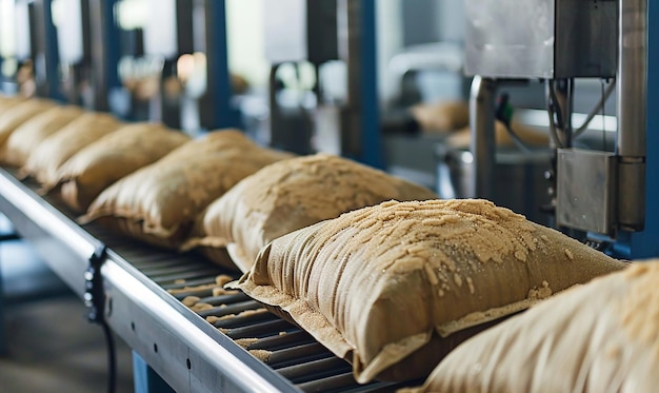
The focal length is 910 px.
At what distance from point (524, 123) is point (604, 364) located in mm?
3719

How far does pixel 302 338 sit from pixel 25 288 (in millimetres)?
3295

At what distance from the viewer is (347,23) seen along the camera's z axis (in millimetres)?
2699

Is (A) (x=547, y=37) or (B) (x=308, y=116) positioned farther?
(B) (x=308, y=116)

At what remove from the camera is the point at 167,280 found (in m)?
1.78

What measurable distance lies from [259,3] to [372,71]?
6.27 meters

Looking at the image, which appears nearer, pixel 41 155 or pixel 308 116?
pixel 41 155

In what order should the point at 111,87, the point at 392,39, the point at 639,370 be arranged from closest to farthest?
the point at 639,370 < the point at 111,87 < the point at 392,39

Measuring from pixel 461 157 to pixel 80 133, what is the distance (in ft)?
4.17

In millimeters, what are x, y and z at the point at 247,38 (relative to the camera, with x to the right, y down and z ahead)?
(-806, -1561, 9031)

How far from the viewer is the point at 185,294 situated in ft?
5.43

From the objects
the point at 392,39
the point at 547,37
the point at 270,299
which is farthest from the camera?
the point at 392,39

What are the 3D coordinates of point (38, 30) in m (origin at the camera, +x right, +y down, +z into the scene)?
(-1.99, -1.14, 6.26)

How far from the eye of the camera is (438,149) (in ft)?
11.1

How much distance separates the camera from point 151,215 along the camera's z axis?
2.00m

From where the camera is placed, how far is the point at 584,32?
5.45ft

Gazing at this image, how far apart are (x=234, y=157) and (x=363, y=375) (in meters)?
1.19

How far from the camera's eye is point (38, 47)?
250 inches

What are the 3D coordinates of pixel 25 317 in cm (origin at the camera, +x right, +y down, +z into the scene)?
(-133, 53, 401)

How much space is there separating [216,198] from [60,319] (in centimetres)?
218

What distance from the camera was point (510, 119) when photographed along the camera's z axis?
213 cm

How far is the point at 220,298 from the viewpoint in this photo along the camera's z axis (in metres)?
1.61

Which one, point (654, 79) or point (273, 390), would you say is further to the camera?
point (654, 79)
